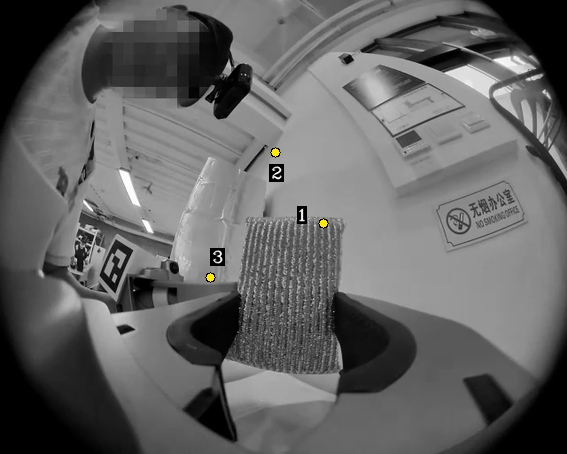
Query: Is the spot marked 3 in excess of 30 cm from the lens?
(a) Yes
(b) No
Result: a
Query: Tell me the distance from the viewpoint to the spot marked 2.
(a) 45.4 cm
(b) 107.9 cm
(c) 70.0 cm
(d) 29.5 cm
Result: b
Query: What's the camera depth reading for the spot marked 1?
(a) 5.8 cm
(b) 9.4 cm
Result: b
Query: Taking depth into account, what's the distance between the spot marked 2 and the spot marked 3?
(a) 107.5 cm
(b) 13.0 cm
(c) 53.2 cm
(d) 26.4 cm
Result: a
